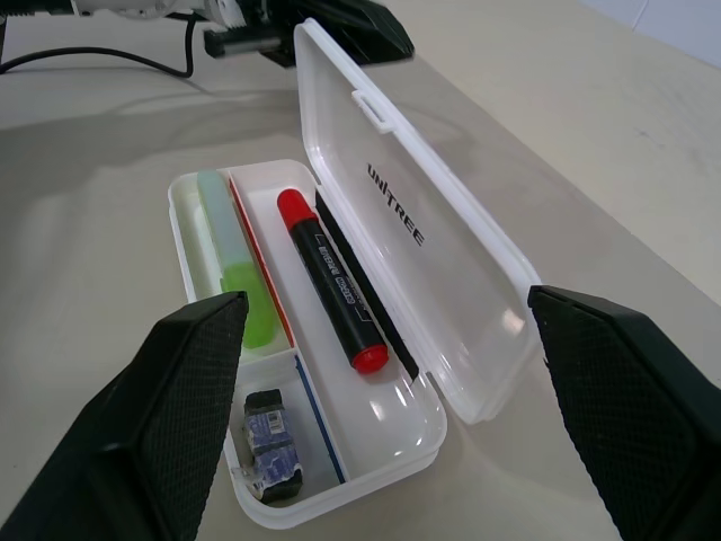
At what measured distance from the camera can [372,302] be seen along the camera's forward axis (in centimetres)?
23.2

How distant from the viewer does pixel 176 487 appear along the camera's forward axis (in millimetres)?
64

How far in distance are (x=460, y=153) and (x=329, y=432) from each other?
249 millimetres

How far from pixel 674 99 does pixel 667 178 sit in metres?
0.162

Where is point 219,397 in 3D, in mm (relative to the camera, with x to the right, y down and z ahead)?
(-25, 24, 82)

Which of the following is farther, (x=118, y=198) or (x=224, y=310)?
(x=118, y=198)

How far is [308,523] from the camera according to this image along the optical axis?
0.544 feet

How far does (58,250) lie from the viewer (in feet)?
0.797

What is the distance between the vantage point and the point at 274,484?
16.5 cm

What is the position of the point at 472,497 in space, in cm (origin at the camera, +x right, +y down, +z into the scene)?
(4.7, 9.2, 17.6)

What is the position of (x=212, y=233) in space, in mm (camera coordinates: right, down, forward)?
(-81, -20, 252)

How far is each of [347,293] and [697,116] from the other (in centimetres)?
44.2

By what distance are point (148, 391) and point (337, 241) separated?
200 mm

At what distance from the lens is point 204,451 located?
0.242 feet

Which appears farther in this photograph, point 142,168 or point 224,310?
point 142,168

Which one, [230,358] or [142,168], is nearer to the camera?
[230,358]

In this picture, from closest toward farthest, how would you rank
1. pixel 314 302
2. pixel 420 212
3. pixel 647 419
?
pixel 647 419 < pixel 420 212 < pixel 314 302

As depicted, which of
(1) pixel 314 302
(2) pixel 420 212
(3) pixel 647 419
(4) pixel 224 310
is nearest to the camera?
(3) pixel 647 419

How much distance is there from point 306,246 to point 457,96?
252 mm

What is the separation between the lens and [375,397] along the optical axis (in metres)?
0.207

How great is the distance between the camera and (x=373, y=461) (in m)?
0.186

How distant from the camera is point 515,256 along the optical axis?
129 millimetres

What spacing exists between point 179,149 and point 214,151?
0.96 inches
